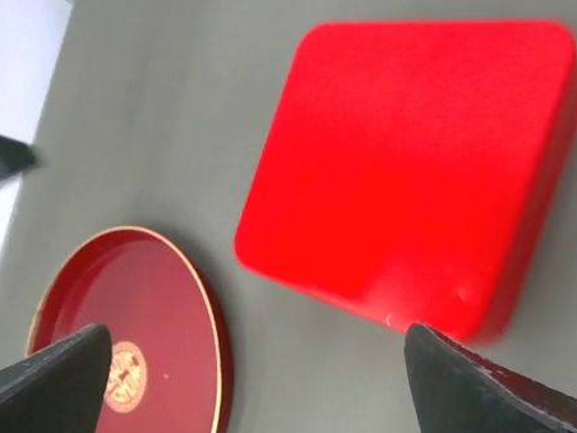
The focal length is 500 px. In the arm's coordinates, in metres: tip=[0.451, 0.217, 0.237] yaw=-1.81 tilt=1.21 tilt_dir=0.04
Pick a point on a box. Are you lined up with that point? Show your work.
Box: pixel (407, 167)
Where the gripper would land if lowered vertically: (457, 367)
Offset right in the image ≈ 0.000 m
Offset up in the image ≈ 0.113 m
Image right, in the arm's axes = (cos(yaw), sin(yaw)) = (cos(-1.81), sin(-1.81)) = (-0.237, -0.972)
Image up, in the arm's axes = (-sin(yaw), cos(yaw)) = (0.972, -0.237)
Move = offset right · image right + offset up · image up = 0.000 · (-0.237, -0.972) + 0.113 · (0.972, -0.237) = (0.110, -0.027) m
New position = tip + move = (0.451, 0.217) + (0.110, -0.027) = (0.561, 0.190) m
Distance to move = √(0.110² + (-0.027)²) = 0.113 m
Lined up (within 0.02 m)? 0.113 ≥ 0.02, so no
